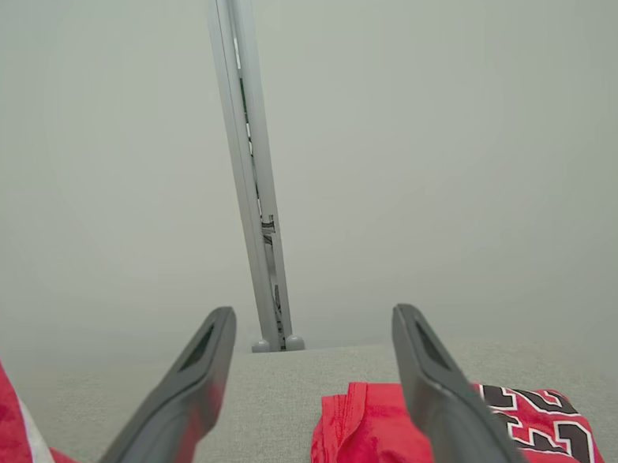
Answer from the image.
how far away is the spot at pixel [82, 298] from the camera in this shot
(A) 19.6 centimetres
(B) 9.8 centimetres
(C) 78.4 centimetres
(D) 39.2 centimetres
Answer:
(C) 78.4 centimetres
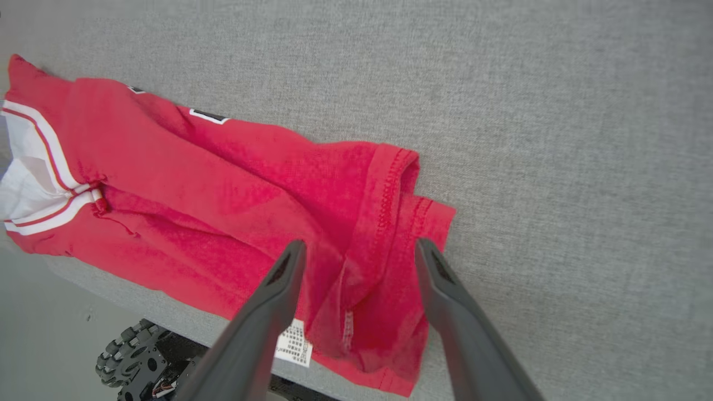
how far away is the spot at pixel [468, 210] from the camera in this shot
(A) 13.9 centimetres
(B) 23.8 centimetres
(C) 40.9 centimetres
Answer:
(A) 13.9 centimetres
